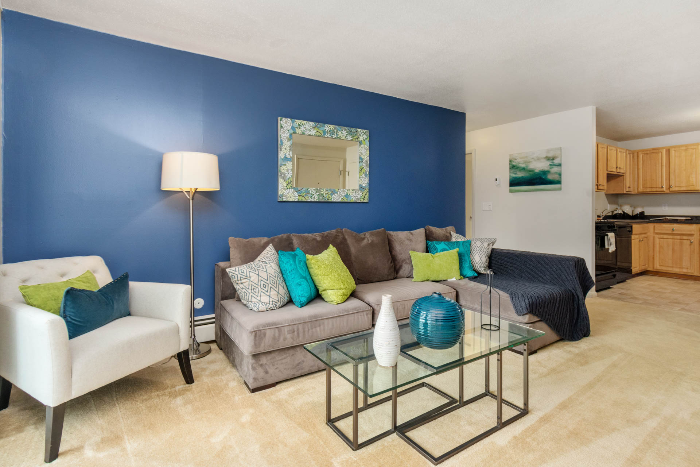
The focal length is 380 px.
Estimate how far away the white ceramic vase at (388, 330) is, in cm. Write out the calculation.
Opposite edges: (387, 294), (386, 367)
True span ≈ 31.3 cm
Span in pixels = √((387 − 386)² + (367 − 294)²) = 73 px
Depth = focal length × true span ÷ span in pixels = 380 × 31.3 ÷ 73 = 162.9 cm
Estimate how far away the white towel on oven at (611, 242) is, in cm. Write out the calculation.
Opposite edges: (609, 232), (610, 252)
True span ≈ 27.0 cm
Span in pixels = √((610 − 609)² + (252 − 232)²) = 20 px
Depth = focal length × true span ÷ span in pixels = 380 × 27.0 ÷ 20 = 513.0 cm
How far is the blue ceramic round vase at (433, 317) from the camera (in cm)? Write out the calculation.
Opposite edges: (436, 292), (436, 349)
True span ≈ 26.4 cm
Span in pixels = 349 − 292 = 57 px
Depth = focal length × true span ÷ span in pixels = 380 × 26.4 ÷ 57 = 176.0 cm
